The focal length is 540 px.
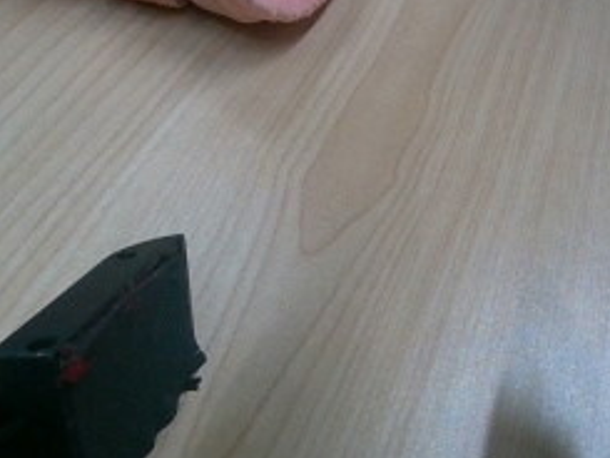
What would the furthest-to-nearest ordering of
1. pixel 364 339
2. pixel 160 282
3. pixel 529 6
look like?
pixel 529 6
pixel 364 339
pixel 160 282

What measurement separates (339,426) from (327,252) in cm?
4.2

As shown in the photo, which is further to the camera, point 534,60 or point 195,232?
point 534,60

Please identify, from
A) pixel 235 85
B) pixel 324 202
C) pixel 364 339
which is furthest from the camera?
pixel 235 85

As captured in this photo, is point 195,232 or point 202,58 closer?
point 195,232

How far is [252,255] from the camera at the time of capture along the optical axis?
0.133 metres

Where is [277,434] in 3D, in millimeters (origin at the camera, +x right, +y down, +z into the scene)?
(-5, 41, 108)

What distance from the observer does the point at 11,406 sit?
0.212ft

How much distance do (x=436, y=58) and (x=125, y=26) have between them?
102 millimetres

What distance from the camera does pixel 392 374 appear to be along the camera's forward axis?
114 mm

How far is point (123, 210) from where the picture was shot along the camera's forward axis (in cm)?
14.1

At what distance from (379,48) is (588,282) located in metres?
0.101

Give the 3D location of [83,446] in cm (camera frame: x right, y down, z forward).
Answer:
(-2.6, 2.6, 6.6)

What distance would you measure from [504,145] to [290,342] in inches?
3.39

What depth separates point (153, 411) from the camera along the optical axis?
0.082m

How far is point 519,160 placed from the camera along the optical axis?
151 mm

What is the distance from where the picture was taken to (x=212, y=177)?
0.147 meters

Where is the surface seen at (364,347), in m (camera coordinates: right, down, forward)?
(0.013, 0.026, 0.118)

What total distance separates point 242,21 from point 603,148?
0.380 ft

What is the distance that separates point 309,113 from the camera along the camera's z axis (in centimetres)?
16.1

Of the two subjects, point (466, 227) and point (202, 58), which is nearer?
point (466, 227)

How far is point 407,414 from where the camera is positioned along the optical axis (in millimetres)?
109

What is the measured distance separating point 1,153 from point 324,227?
0.289ft
